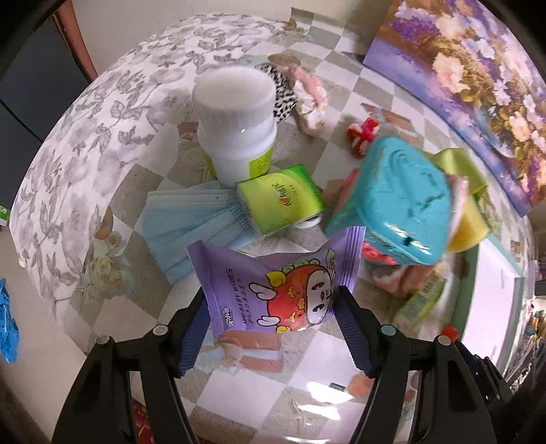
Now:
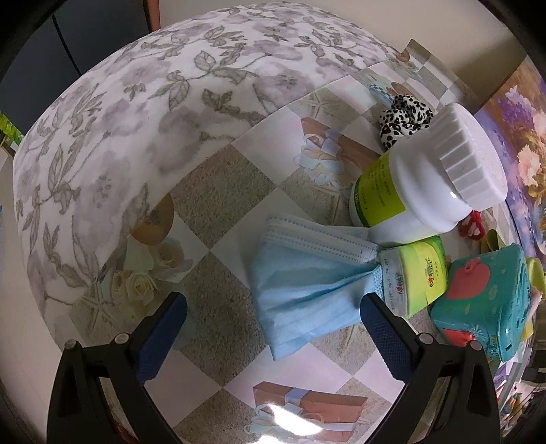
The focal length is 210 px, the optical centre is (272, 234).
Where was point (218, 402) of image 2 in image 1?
hidden
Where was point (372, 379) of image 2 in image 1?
hidden
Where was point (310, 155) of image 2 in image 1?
[184, 148]
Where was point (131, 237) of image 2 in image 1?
[95, 238]
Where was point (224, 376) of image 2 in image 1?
[155, 310]
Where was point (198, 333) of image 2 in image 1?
[136, 283]
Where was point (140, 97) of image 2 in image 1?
[83, 152]
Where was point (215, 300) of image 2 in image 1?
[141, 258]
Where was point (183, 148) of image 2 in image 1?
[111, 176]
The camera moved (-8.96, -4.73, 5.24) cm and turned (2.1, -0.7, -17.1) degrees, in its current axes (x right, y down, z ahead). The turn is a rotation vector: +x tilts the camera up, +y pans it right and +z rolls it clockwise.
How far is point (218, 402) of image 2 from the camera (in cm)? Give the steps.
Same point in image 1: hidden, so can't triangulate
Depth: about 10.2 cm
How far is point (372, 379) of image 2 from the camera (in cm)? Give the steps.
Same point in image 1: hidden, so can't triangulate
Depth: about 11.8 cm
